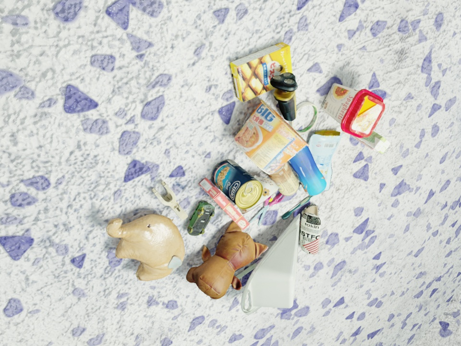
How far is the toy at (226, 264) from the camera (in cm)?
114.3
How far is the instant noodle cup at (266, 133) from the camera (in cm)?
100.3
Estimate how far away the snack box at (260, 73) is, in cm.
96.4
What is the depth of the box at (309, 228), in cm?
134.7
